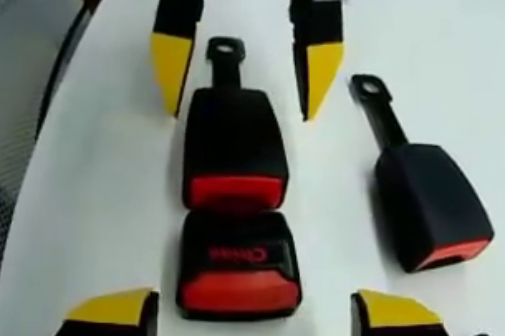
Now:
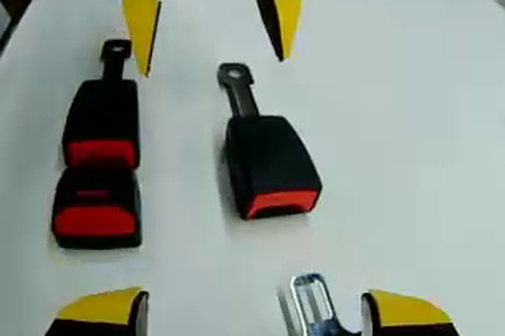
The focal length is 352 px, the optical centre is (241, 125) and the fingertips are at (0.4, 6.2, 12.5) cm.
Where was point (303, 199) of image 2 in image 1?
[471, 247]
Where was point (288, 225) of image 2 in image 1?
[445, 277]
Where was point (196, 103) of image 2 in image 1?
[331, 124]
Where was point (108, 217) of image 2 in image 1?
[259, 288]
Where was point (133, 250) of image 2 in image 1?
[280, 320]
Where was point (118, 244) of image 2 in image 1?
[265, 315]
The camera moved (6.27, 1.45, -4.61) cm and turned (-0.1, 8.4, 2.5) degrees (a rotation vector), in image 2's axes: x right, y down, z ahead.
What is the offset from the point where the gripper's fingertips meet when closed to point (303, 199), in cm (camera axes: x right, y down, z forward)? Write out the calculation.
Match in image 1: (471, 247)
Lens distortion: too large to triangulate
Estimated depth ≈ 21.1 cm
Right of the camera = (x − centre x) × depth / focal length = (303 − 241) × 21.1 / 352 = 3.7 cm
Down from the camera = (y − centre y) × depth / focal length = (199 − 125) × 21.1 / 352 = 4.4 cm
From the fingertips = (right, down, depth) − fingertips = (3.7, 4.4, 21.1) − (0.4, 6.2, 12.5) = (3.3, -1.8, 8.6) cm
Would the fingertips close on that exact spot? no
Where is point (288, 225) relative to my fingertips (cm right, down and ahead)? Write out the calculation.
Match in image 1: (445, 277)
Lens distortion: too large to triangulate
Estimated depth ≈ 21.9 cm
Right of the camera ≈ 3.1 cm
Down from the camera ≈ 6.4 cm
From the fingertips = (right, down, depth) − fingertips = (3.1, 6.4, 21.9) − (0.4, 6.2, 12.5) = (2.7, 0.2, 9.4) cm
Would the fingertips close on that exact spot? no
